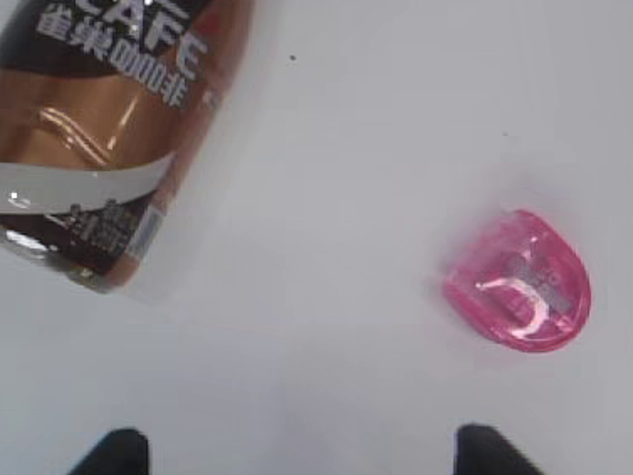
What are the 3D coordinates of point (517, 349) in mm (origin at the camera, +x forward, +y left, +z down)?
(254, -61, 34)

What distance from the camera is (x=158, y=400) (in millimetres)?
252

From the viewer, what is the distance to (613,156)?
271 mm

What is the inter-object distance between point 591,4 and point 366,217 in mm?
98

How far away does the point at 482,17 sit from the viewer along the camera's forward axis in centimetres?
26.5

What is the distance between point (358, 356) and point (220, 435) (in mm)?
50

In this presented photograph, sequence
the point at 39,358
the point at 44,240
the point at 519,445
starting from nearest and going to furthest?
the point at 44,240 → the point at 39,358 → the point at 519,445

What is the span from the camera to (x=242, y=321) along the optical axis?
256 millimetres

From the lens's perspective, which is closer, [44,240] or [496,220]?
[44,240]

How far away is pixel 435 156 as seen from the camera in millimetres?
264

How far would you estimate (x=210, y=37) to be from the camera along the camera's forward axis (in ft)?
0.679

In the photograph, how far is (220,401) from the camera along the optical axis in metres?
0.255

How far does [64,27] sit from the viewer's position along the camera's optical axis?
19.2cm

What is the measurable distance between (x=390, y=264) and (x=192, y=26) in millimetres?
100

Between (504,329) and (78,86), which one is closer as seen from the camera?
(78,86)

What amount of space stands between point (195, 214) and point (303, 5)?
7.2cm

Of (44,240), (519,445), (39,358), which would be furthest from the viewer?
(519,445)

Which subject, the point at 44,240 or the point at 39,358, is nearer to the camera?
the point at 44,240

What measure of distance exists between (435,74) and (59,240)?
0.132 meters

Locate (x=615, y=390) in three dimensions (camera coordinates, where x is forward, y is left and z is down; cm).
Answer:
(27.2, -9.7, 5.0)

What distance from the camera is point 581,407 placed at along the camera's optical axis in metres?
0.271

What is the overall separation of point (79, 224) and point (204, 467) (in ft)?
0.328

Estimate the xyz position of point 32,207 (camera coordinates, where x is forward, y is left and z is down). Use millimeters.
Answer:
(187, 65, -7)
